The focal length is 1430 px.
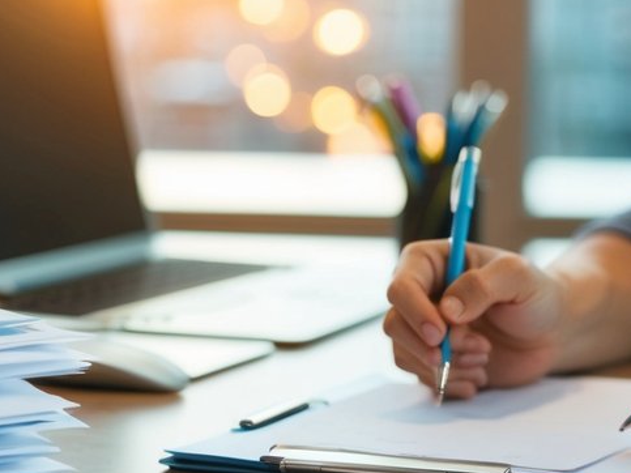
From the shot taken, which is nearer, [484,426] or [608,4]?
[484,426]

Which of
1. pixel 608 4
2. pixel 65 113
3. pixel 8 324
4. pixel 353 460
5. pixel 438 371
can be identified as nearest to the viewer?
pixel 8 324

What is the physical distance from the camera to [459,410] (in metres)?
1.02

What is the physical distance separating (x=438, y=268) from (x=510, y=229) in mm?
1655

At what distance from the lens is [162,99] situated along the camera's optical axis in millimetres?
3053

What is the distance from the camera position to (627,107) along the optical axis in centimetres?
278

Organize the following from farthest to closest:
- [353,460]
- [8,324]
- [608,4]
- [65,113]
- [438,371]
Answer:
1. [608,4]
2. [65,113]
3. [438,371]
4. [353,460]
5. [8,324]

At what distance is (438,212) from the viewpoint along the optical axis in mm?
1634

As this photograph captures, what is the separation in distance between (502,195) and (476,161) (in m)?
1.49

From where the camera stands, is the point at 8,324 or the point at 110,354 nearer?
the point at 8,324

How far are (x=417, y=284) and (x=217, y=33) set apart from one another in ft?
6.57

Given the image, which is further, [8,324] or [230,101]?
[230,101]

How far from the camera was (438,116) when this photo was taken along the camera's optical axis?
1820mm

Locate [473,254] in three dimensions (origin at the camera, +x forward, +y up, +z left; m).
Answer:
(1.12, -0.01, -0.12)

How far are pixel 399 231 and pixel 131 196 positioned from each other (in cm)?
37

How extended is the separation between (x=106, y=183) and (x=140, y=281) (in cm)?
19

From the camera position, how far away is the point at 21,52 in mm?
1648

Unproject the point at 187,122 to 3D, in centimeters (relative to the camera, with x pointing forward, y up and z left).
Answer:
(302, 24, 26)

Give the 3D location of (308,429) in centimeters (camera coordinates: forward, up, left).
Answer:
(95, -13, 0)

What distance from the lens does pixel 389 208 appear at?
9.18 feet

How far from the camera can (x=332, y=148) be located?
9.62 feet

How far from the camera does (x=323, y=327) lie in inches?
55.3

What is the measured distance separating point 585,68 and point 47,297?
1520 millimetres
